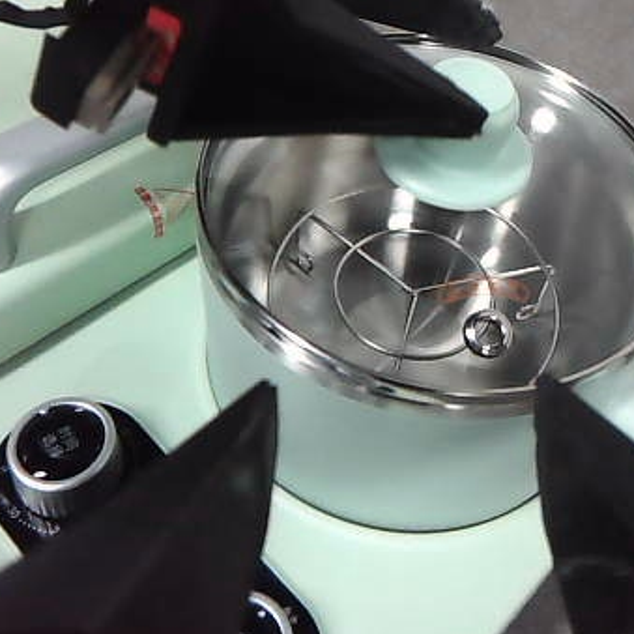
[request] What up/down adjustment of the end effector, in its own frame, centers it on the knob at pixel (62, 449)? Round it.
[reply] 4in down.
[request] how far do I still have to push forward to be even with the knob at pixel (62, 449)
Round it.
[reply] ~5in.
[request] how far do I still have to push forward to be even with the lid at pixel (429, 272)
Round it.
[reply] ~8in.
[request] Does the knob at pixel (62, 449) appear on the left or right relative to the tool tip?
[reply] Left.
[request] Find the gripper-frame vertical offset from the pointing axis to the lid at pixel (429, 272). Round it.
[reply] 3in down.
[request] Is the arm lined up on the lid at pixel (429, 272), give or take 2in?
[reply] No.
